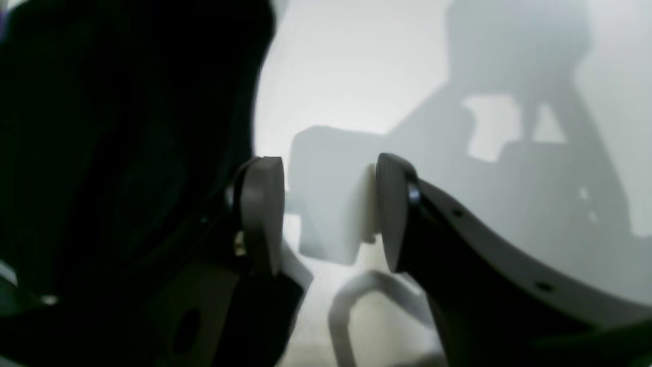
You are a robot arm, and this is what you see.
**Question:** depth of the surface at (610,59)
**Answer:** Its depth is about 10.2 centimetres.

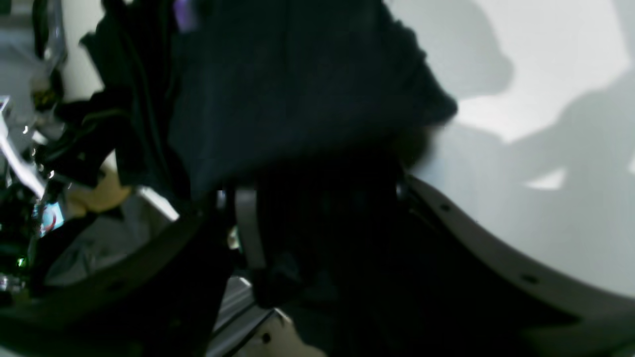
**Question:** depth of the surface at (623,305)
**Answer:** Its depth is about 4.5 centimetres.

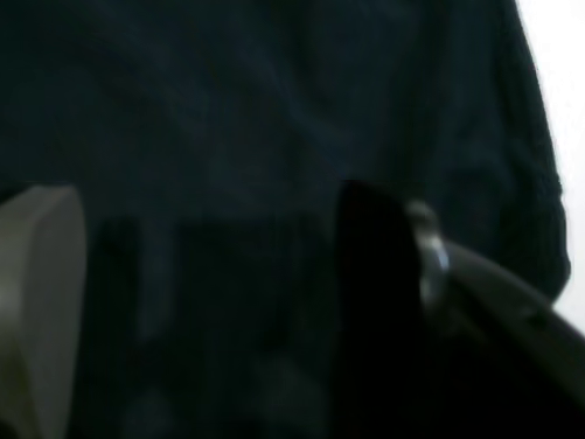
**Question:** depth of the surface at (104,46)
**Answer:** Its depth is about 20.4 centimetres.

